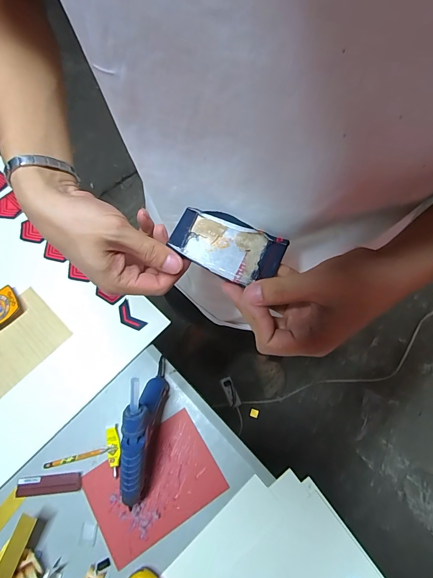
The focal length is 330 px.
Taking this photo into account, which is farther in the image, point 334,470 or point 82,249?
point 334,470

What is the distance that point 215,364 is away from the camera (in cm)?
127.8

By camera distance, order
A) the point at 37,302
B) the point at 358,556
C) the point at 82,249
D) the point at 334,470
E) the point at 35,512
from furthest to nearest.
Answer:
the point at 334,470, the point at 37,302, the point at 35,512, the point at 358,556, the point at 82,249

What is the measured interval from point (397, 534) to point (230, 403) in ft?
2.201

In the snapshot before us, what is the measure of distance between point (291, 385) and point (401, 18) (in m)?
1.212

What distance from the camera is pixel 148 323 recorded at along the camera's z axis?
1.989 ft

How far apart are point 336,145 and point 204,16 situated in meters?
0.104

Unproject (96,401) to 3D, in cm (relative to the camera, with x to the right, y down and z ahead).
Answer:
(-20.6, 19.4, 56.3)

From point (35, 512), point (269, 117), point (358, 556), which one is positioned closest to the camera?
point (269, 117)

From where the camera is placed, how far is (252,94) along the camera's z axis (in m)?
0.203

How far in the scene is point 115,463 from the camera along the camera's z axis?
0.522 metres

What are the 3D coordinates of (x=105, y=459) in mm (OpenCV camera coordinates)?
(-181, 276, 531)

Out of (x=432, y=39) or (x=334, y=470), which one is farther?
(x=334, y=470)

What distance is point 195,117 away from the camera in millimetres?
240

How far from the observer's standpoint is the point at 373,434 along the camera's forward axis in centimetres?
116.3

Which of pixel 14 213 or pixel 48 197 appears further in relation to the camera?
pixel 14 213

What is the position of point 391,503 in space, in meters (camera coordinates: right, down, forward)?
(0.587, 0.718, 1.097)

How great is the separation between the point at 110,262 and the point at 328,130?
0.187m

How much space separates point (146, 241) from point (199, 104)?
11.0cm

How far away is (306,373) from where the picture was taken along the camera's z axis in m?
1.254

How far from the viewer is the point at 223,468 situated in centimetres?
52.2

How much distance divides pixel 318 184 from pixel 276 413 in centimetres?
112.8

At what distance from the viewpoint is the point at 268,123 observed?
21.5 cm
